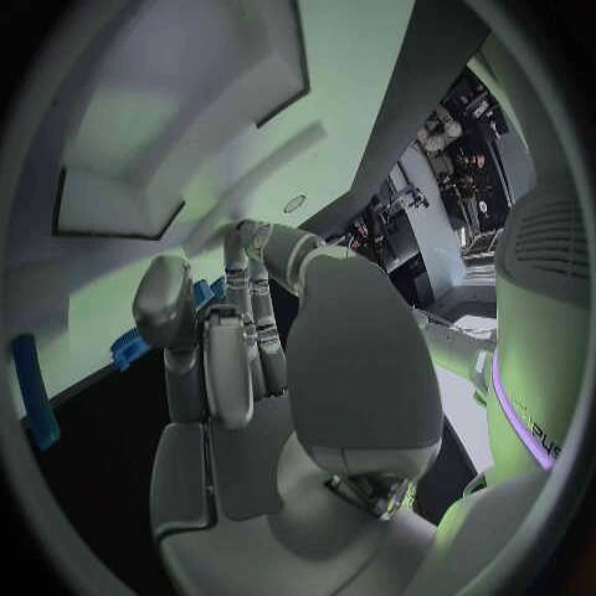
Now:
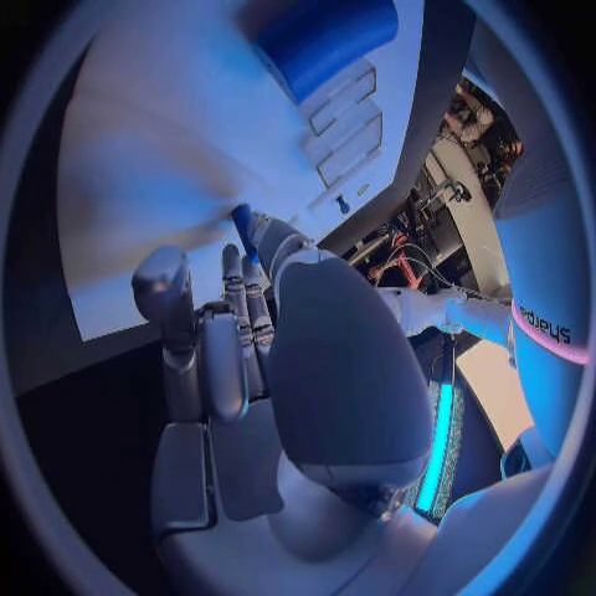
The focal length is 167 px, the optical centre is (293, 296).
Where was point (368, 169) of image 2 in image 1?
[299, 169]
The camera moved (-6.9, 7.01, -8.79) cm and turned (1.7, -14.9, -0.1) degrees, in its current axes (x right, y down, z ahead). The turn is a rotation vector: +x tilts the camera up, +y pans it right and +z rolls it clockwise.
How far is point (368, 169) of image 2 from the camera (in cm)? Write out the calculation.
Same point in image 1: (299, 169)
Lens distortion: too large to triangulate
Depth ≈ 18.4 cm
